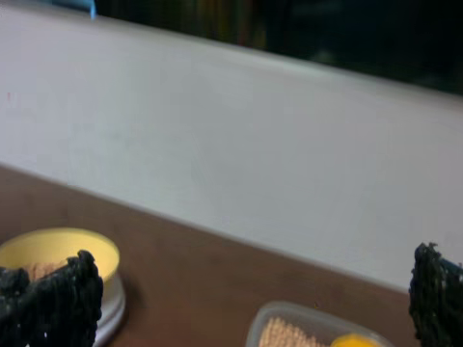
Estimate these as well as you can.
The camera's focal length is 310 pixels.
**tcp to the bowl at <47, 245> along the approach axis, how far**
21.9 cm

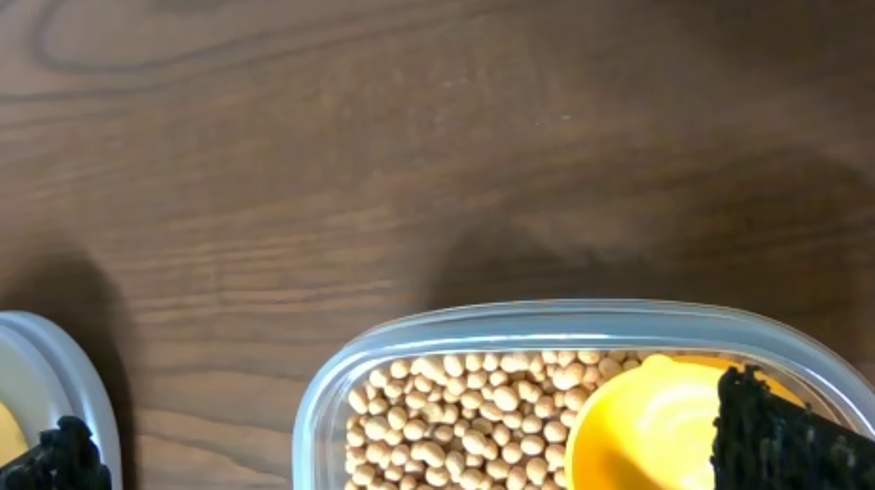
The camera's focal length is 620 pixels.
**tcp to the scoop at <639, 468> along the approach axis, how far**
6.0 cm

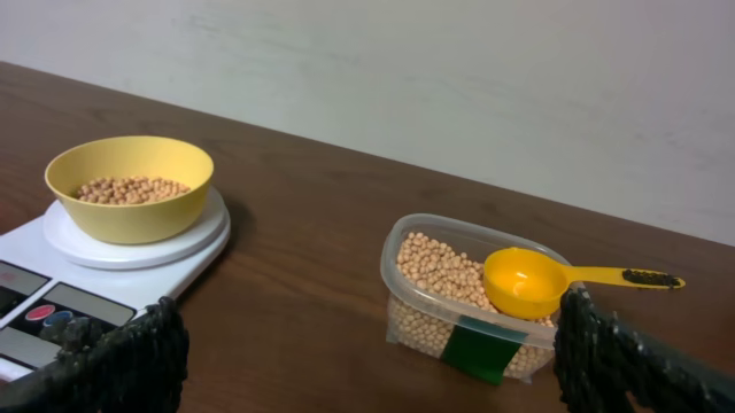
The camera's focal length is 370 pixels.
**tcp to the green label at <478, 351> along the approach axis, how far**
12.9 cm

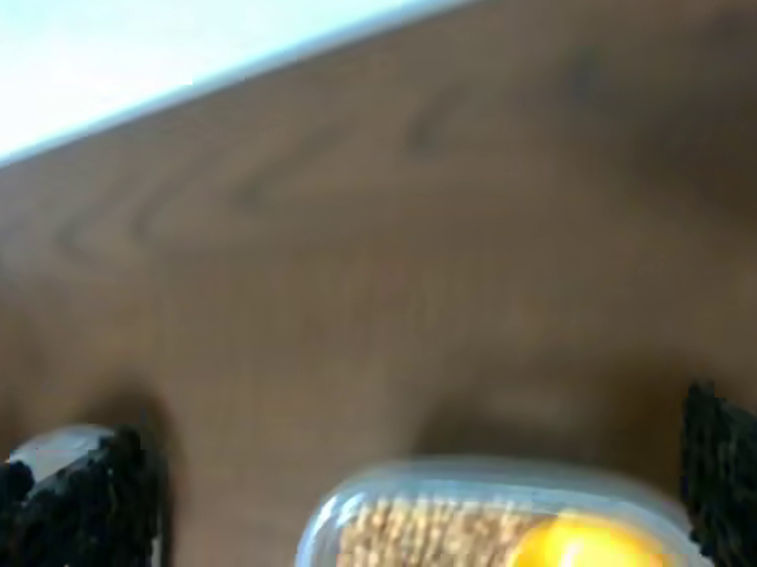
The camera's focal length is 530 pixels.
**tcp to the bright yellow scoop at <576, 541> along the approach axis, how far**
5.7 cm

